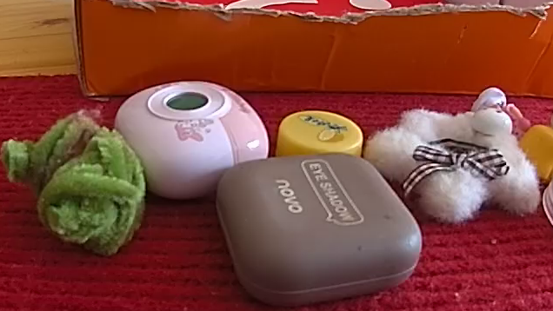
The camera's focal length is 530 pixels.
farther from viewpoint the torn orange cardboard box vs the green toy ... torn orange cardboard box
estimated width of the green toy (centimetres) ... 3.1
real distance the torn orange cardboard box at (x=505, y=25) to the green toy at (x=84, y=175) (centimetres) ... 19.0
